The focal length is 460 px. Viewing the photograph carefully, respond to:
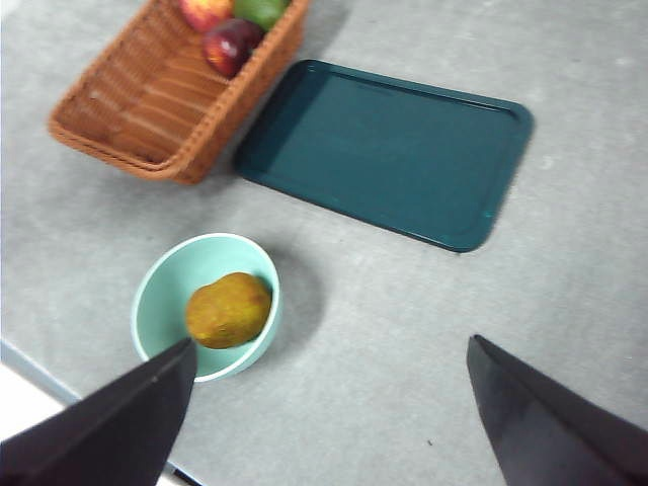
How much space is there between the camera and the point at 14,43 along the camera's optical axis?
0.672m

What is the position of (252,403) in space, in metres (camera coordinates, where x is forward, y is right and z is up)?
(0.368, -0.064, -0.130)

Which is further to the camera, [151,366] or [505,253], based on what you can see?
[505,253]

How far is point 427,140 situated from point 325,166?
10.2 cm

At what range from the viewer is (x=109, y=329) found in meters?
0.425

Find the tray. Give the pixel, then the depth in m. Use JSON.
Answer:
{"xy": [390, 147], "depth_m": 0.443}

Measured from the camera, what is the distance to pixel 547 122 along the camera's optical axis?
42.4cm

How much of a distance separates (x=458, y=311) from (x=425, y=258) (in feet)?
0.172

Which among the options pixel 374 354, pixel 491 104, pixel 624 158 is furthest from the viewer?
pixel 491 104

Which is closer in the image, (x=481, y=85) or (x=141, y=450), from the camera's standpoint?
(x=141, y=450)

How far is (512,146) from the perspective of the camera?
0.413 metres

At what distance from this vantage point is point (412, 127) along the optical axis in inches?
17.69

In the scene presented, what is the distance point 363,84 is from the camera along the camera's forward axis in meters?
0.486

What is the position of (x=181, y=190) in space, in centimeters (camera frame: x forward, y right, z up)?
(48.0, -15.8, 5.3)

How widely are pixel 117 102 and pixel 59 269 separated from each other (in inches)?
7.83

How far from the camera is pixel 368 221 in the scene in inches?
16.27

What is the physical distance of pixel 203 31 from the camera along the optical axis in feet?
1.770

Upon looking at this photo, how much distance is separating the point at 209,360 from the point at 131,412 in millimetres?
299
